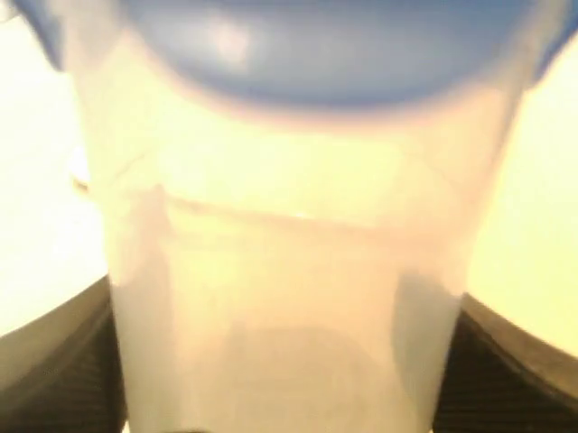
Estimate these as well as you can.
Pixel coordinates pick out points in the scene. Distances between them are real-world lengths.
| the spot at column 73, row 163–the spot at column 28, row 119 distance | 0.09m |
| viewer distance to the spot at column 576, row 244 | 0.27m |
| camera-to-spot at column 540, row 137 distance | 0.36m |
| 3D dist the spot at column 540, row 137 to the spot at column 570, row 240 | 0.12m |
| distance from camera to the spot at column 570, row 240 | 0.27m |
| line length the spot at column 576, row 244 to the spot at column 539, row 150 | 0.10m |
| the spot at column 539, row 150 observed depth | 0.35m |
